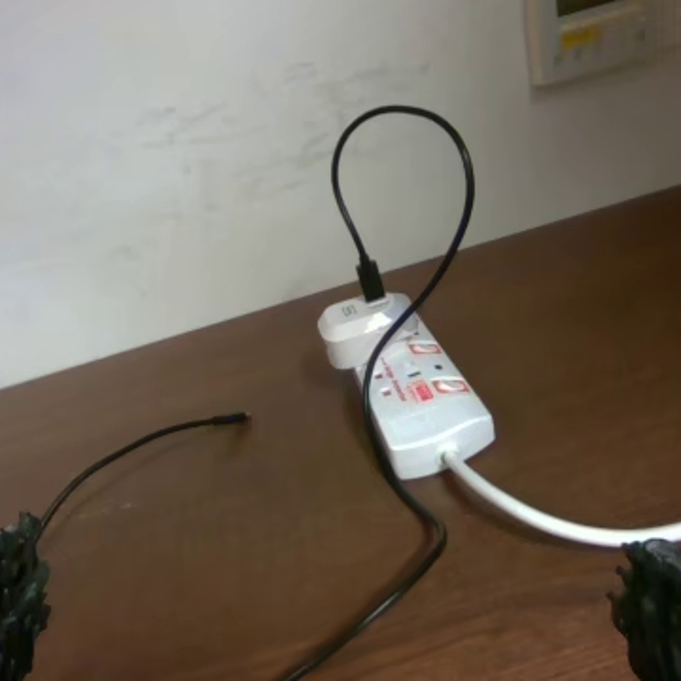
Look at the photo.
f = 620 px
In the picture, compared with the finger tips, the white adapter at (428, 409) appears higher.
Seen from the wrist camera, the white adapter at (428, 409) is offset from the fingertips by 5.4 cm right.
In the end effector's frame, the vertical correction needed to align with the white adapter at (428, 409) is 12.3 cm down.
